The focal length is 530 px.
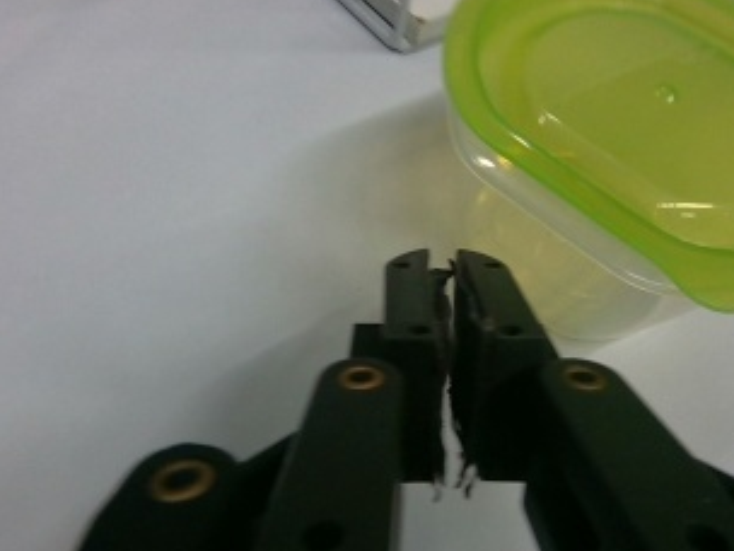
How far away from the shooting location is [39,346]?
0.437 feet

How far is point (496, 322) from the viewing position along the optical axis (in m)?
0.079

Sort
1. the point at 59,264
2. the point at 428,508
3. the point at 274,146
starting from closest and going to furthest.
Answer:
the point at 428,508, the point at 59,264, the point at 274,146

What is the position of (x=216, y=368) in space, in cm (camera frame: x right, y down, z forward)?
(-3.8, 2.4, 13.5)

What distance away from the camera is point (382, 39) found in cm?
20.8

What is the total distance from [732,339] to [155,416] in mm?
165

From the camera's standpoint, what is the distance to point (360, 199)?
0.167m

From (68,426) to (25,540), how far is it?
0.024m

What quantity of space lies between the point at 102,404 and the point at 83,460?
0.042 ft

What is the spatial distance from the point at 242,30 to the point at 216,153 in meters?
0.063

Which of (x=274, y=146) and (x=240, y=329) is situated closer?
(x=240, y=329)

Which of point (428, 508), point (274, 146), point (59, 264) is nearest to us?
point (428, 508)

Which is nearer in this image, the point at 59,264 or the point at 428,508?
the point at 428,508

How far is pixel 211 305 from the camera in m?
0.143

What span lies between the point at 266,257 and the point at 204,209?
1.00 inches

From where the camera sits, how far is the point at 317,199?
16.5 cm

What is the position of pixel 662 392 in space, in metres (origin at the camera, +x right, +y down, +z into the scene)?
(0.084, 0.033, 0.143)

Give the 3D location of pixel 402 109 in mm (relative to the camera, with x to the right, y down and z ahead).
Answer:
(13, -60, 190)

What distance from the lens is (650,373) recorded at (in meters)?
0.146

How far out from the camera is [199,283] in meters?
0.146

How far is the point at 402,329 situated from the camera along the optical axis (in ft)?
0.261

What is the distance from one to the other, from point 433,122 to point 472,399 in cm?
13.4
